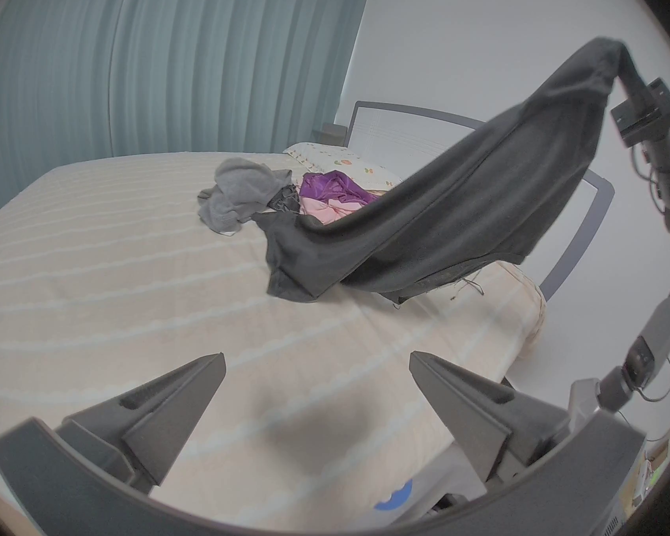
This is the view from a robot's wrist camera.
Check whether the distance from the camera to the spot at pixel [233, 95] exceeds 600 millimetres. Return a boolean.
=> True
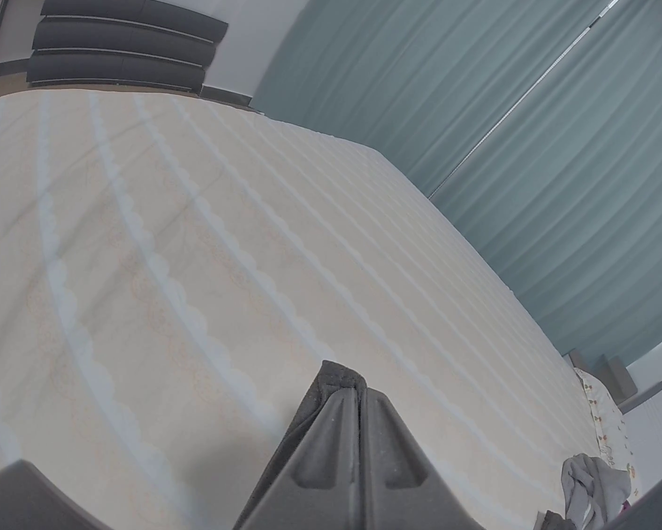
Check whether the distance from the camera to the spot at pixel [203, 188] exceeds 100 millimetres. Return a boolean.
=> True
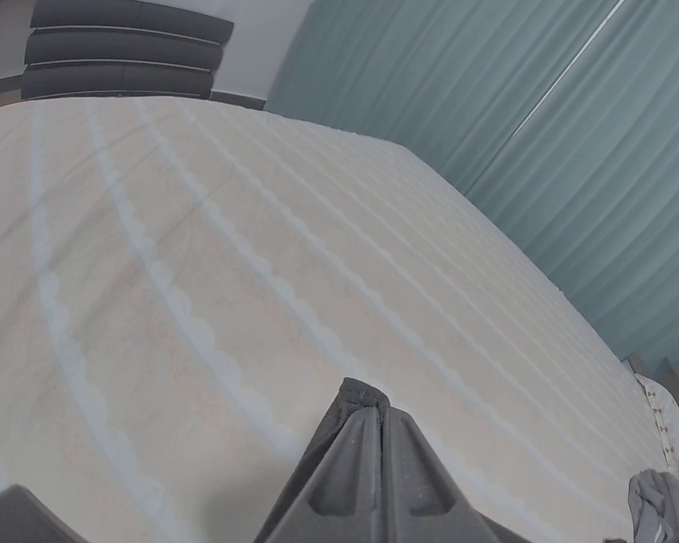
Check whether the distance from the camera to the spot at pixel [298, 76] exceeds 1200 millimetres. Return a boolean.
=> True
